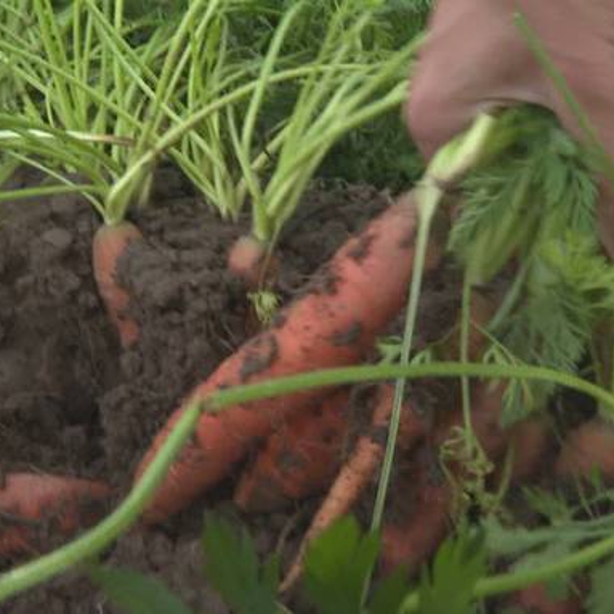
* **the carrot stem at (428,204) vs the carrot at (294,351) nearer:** the carrot stem
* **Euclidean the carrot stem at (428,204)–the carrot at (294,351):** 0.126 metres
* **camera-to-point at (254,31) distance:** 0.920 metres
